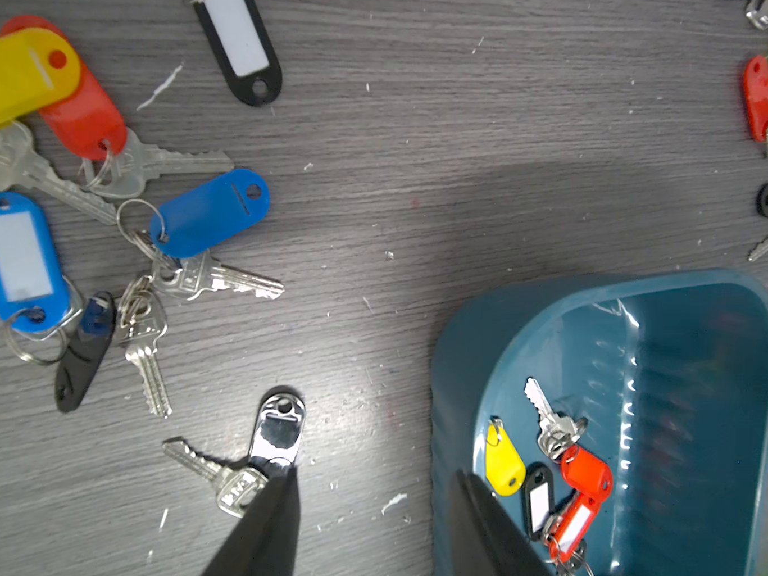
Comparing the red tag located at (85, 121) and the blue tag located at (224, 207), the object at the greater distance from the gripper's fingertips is the red tag.
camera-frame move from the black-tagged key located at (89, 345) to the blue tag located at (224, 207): 4.5 cm right, 5.1 cm up and 1.5 cm forward
